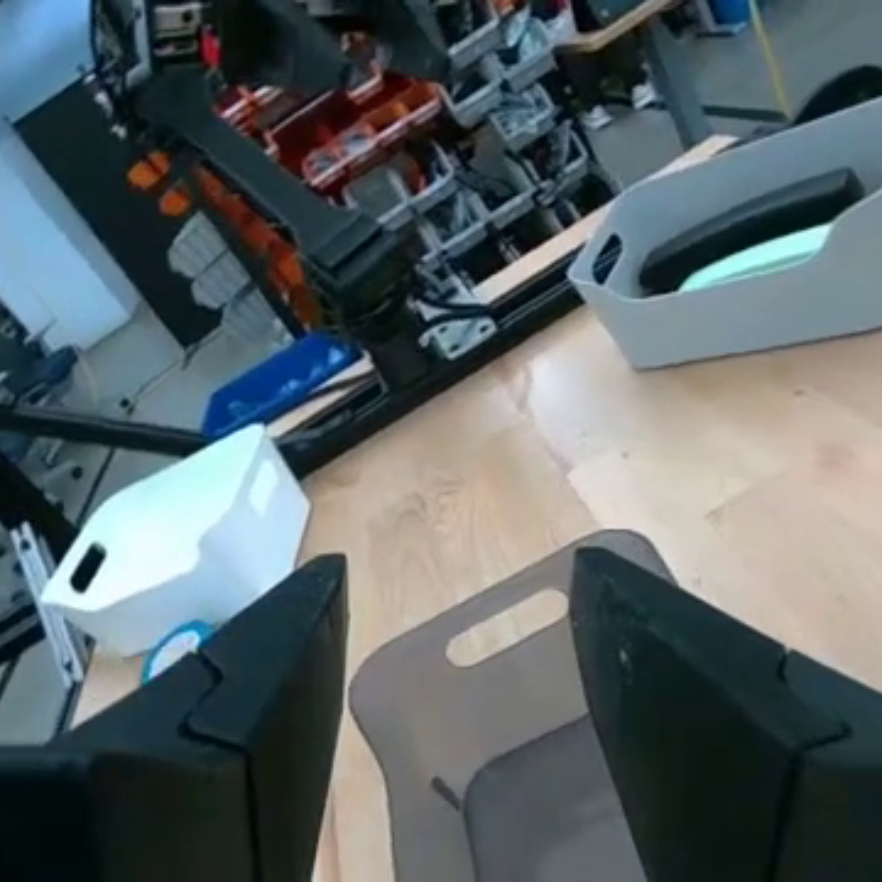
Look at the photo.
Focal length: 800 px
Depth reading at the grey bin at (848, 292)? 17.2 inches
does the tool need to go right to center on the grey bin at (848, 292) Yep
